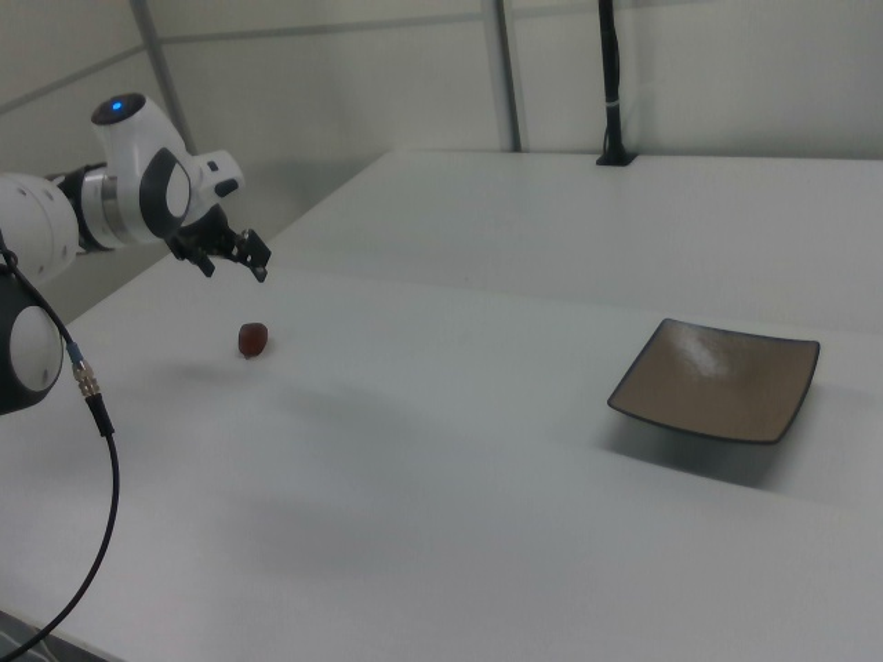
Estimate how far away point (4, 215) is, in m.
0.726
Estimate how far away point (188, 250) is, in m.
1.283
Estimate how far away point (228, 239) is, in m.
1.208
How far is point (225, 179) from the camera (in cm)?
113.5
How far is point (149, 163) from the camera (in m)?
1.008
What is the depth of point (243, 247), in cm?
120.8
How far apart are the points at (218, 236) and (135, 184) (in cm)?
21.0
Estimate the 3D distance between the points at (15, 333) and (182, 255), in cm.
64.2
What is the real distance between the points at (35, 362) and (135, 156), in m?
0.419
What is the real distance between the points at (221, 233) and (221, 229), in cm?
0.6
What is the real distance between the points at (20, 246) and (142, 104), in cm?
34.9
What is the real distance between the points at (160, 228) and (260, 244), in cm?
22.9
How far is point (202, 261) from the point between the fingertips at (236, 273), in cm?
5.5
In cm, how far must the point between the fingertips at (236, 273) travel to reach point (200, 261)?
5.7
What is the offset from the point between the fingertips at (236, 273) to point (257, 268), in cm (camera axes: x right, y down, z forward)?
4.2, -0.5, -4.5
